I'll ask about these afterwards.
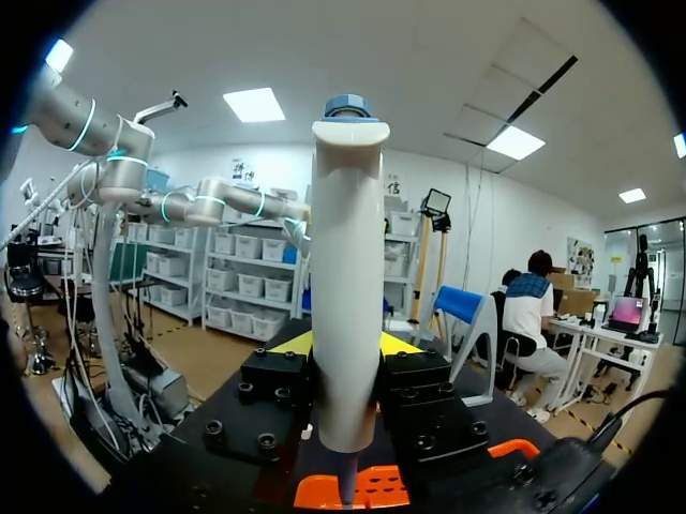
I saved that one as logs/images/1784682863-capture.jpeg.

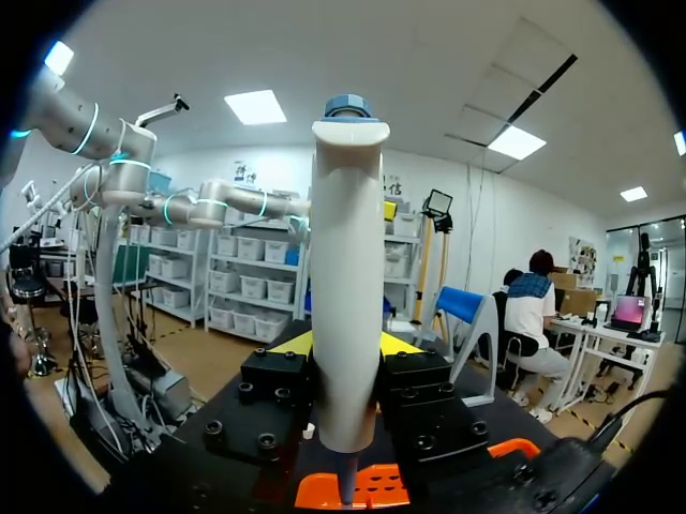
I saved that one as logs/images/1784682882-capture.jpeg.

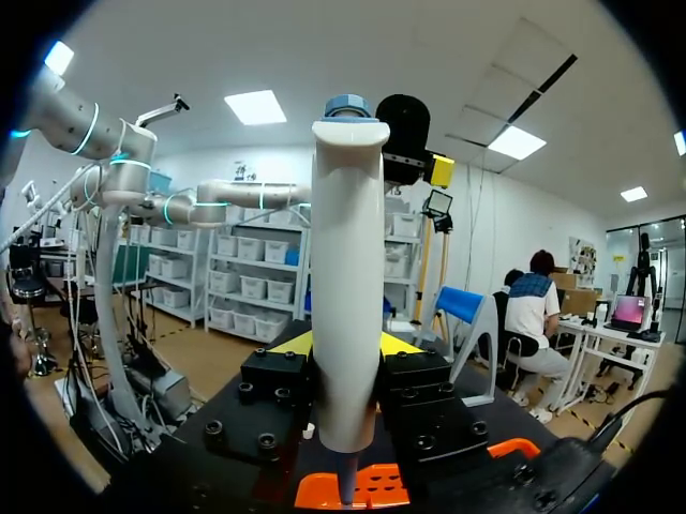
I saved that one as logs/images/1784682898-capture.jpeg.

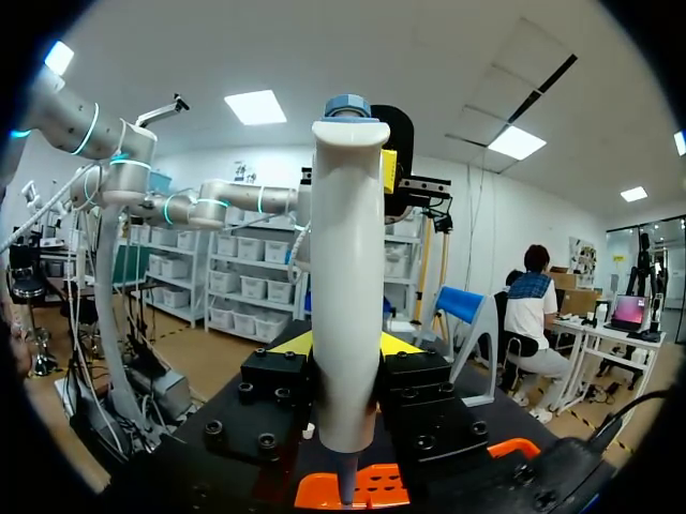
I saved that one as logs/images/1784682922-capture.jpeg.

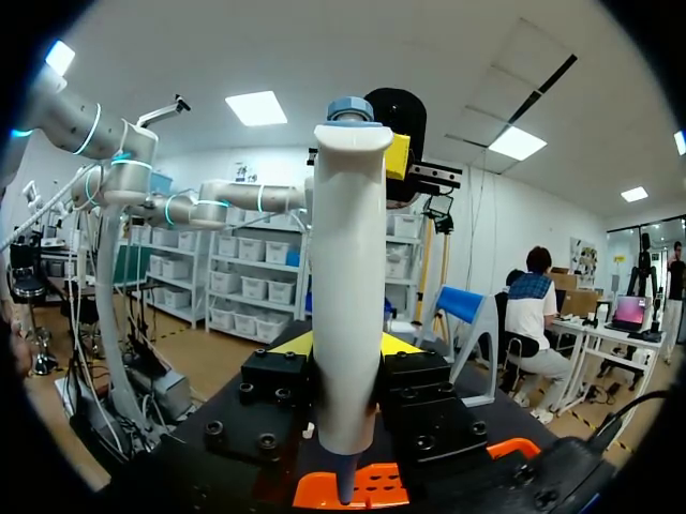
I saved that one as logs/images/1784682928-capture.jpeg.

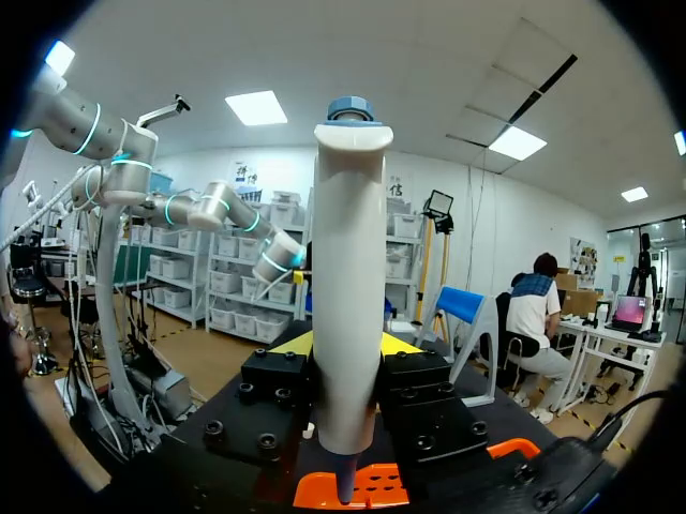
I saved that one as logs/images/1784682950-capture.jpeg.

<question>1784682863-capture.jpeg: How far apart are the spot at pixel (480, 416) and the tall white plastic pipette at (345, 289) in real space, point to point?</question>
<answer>approx. 52cm</answer>
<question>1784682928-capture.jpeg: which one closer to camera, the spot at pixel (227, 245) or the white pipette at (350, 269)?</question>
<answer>the white pipette at (350, 269)</answer>
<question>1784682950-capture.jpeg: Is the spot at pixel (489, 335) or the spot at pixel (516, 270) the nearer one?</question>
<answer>the spot at pixel (489, 335)</answer>
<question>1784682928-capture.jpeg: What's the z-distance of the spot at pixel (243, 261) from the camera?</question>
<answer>approx. 230cm</answer>
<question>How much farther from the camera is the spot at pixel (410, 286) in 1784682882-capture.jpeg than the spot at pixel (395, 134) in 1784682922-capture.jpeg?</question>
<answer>240cm</answer>
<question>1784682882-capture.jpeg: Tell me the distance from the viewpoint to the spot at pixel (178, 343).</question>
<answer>approx. 174cm</answer>
